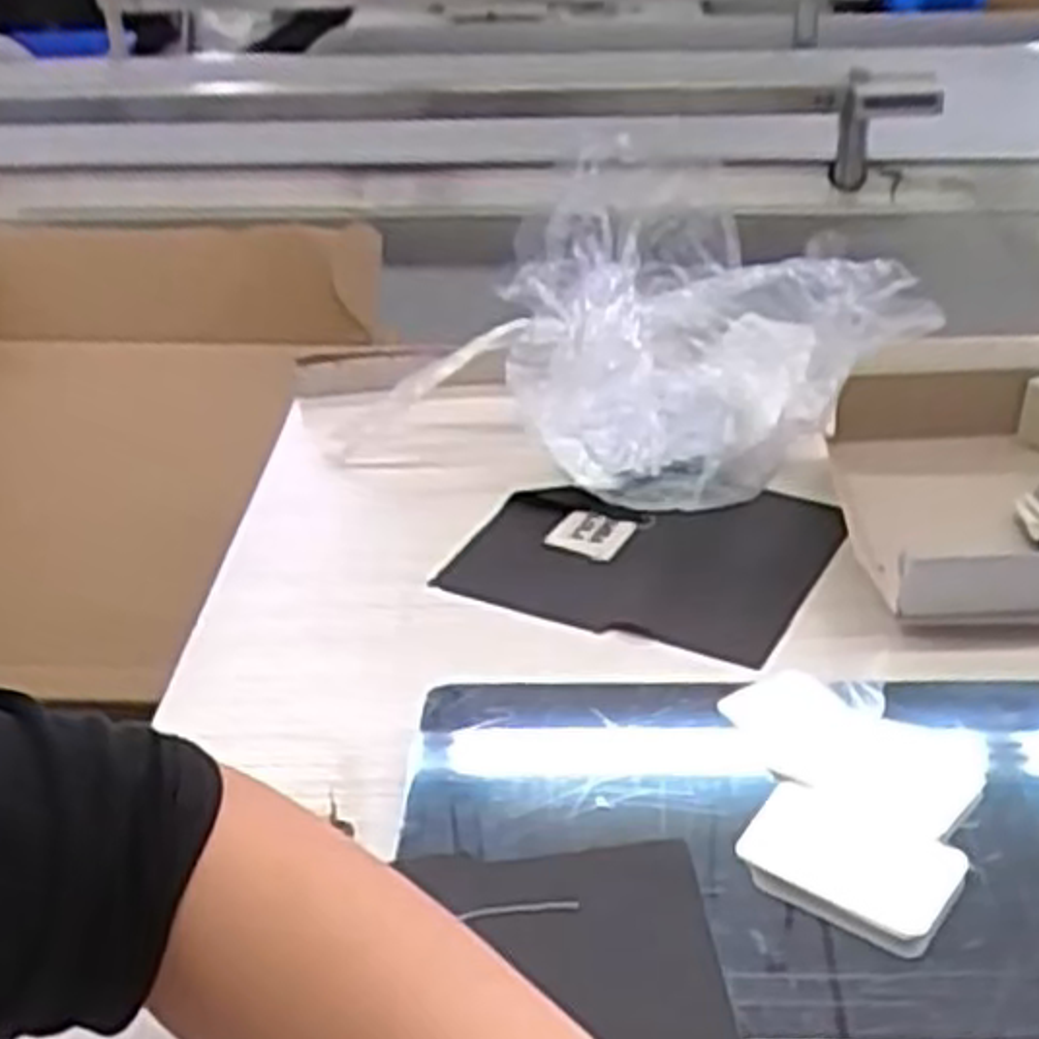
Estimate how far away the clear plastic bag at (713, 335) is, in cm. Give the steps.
Endpoints: (568, 182), (932, 333)
True size ≈ 20.3 cm
Size in pixels = sqrt((932 - 568)^2 + (333 - 182)^2) = 394 px
Focal length ≈ 1280 px
Distance from the camera = focal length * true size / size in pixels = 1280 * 20.3 / 394 = 65.9 cm
